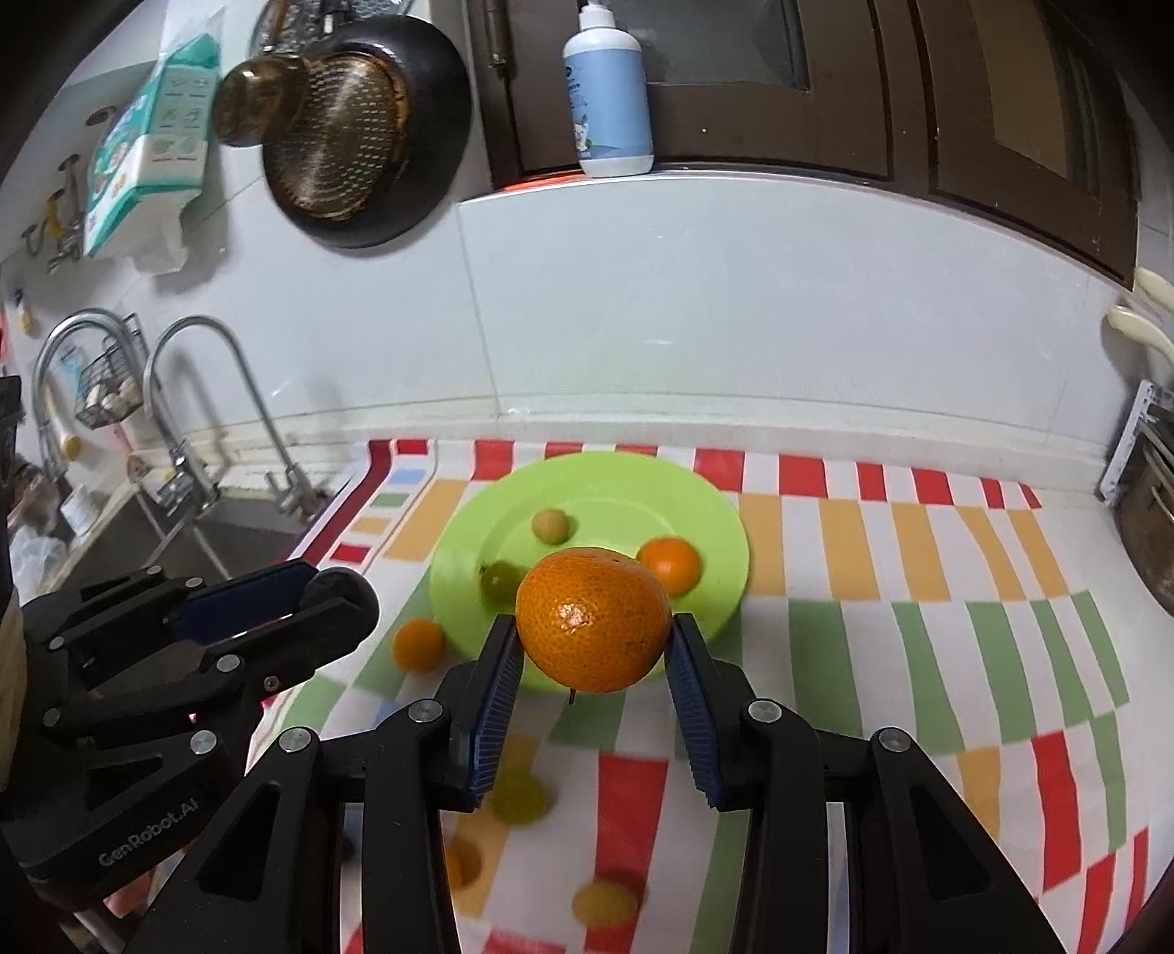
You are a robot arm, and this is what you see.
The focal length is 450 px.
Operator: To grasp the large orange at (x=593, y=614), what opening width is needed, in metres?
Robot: ~0.038m
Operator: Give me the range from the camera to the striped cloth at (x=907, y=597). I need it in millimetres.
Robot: ~256mm
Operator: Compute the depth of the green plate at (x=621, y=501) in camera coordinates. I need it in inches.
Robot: ~14.0in
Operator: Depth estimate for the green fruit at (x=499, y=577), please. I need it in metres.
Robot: ~0.284m
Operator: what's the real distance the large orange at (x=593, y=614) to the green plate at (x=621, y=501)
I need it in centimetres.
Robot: ~25.6cm
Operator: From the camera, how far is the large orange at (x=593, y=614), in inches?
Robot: ~4.0in
